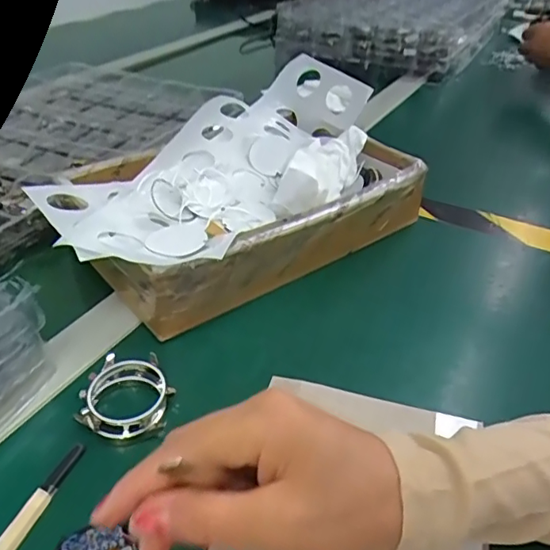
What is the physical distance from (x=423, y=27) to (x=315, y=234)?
0.700m

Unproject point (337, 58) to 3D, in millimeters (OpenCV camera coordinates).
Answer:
(113, -393, 971)

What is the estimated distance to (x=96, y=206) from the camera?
394 mm

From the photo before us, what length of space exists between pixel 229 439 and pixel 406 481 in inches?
2.62

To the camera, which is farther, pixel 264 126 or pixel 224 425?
pixel 264 126

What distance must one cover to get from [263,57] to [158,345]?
3.517 ft

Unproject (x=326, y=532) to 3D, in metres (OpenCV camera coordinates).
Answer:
(0.017, 0.088, 0.183)

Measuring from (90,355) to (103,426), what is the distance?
2.99 inches

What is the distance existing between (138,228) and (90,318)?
2.80 inches

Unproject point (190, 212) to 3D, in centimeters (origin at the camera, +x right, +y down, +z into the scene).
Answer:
(-6.5, -4.8, 41.1)

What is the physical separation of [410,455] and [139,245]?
0.219 m

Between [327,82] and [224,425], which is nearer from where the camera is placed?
[224,425]

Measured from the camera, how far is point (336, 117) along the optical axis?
540 mm

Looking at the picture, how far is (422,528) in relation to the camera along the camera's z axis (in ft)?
0.641

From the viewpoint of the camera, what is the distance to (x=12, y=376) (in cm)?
32.4

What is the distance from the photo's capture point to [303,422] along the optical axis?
19.6 centimetres

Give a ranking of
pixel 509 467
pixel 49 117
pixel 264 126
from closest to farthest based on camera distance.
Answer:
pixel 509 467
pixel 264 126
pixel 49 117

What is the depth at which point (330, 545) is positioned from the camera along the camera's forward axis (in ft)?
0.601

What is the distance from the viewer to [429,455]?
212 millimetres

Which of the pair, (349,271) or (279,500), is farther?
(349,271)

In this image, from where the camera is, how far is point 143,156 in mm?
481

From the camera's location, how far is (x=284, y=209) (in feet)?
1.356

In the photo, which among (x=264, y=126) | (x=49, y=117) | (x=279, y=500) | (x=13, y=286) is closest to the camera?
(x=279, y=500)
